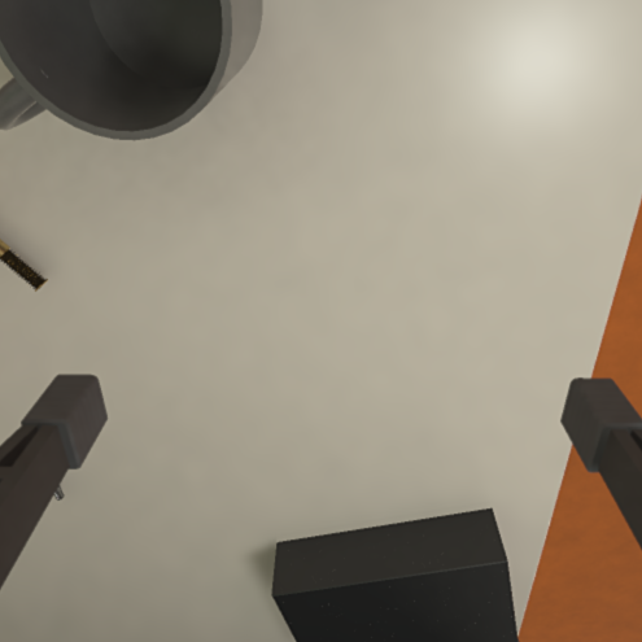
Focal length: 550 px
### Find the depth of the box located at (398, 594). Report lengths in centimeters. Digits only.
39.9

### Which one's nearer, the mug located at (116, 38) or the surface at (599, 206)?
mug located at (116, 38)

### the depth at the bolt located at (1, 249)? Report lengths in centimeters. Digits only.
29.6

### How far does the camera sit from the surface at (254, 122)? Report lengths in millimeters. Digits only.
270

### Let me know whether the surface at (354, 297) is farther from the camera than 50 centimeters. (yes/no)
No

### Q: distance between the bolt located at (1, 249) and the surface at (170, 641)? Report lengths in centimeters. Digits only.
40.6

